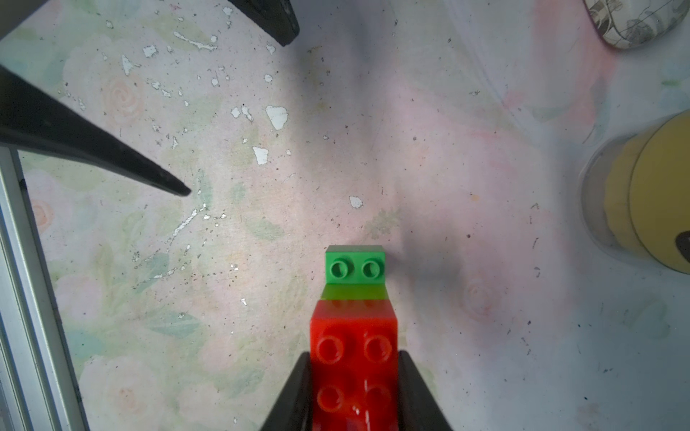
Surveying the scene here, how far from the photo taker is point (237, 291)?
0.762 ft

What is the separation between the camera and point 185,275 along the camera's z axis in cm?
23.2

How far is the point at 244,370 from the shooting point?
0.778 ft

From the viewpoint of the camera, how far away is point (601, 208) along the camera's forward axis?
8.21 inches

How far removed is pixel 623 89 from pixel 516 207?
13.4cm

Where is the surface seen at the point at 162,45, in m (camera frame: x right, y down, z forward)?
(-0.169, -0.149, 0.219)

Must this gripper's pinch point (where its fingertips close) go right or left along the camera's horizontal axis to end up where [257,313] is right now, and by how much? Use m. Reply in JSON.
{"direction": "left", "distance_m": 0.089}

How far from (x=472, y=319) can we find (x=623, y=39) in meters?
0.25

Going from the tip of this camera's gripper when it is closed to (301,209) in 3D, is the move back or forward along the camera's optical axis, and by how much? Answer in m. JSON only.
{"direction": "forward", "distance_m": 0.132}

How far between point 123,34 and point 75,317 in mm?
253

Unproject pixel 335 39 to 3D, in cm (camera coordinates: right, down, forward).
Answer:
(-1.1, -15.4, 21.8)

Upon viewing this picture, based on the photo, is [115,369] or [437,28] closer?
[437,28]

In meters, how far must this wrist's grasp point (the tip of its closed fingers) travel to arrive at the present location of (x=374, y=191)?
0.15

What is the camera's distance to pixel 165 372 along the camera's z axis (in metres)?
0.24

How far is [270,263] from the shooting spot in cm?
23.0

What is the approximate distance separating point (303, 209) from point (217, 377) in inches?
6.93

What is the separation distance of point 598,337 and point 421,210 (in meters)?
0.20

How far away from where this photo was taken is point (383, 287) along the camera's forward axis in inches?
4.14

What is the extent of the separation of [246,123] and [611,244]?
337 millimetres

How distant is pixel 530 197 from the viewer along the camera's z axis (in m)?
0.23

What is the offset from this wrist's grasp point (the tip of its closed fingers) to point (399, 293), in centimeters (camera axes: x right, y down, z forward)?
(4.8, 1.2, 13.6)

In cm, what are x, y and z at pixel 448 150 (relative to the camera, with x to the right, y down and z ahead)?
(9.2, -6.2, 22.3)

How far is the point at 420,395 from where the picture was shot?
7.1cm
